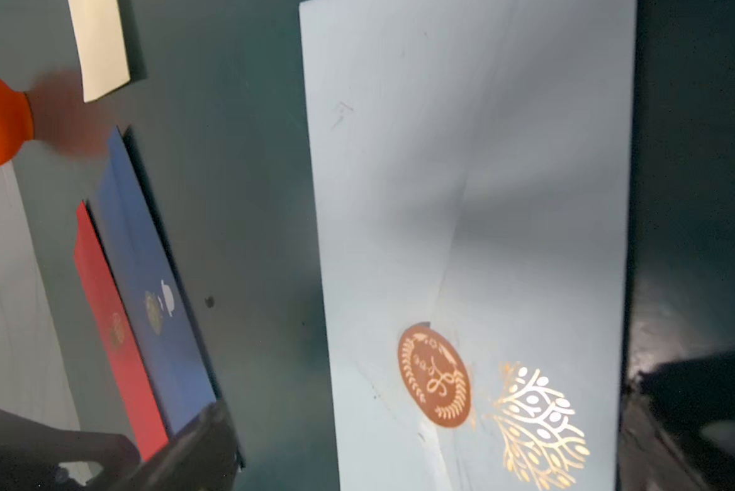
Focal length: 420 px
Q1. Robot self-check: advance 3 in in gripper direction; still short of the orange seal at (433, 375)?
A1. no

